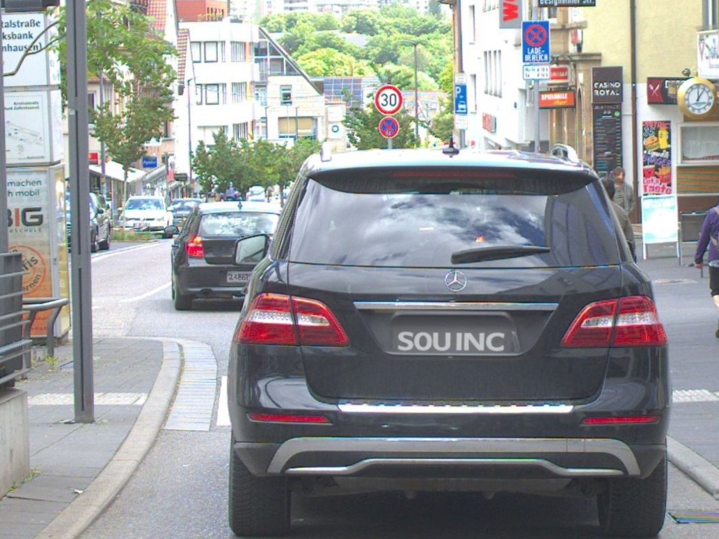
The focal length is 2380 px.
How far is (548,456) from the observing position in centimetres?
945

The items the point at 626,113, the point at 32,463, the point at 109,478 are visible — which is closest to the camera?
the point at 32,463

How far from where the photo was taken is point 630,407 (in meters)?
9.58

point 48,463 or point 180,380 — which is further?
point 180,380

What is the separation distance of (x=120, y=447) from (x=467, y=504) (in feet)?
15.5

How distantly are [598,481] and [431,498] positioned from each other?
0.73m

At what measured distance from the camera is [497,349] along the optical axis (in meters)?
9.62

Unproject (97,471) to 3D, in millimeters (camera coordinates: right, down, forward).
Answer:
(-1425, 1094, 13027)

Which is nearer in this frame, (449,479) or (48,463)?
(449,479)

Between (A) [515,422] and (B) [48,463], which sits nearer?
(A) [515,422]

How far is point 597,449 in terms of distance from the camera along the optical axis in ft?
31.1

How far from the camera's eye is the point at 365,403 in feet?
31.5

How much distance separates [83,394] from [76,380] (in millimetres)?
1132

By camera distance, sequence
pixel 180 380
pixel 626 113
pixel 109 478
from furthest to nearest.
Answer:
pixel 626 113 → pixel 180 380 → pixel 109 478

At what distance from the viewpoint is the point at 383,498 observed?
986 cm

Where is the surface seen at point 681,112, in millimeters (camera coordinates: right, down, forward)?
(7179, -3477, 52927)

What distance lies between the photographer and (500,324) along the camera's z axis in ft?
31.6

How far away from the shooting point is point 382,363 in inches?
380

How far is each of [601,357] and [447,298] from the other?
2.16 ft

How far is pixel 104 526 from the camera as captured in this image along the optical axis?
36.2 ft

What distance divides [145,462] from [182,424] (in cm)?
245

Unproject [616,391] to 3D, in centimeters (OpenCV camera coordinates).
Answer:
(103, 49, 959)

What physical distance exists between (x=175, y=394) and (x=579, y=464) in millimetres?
8554
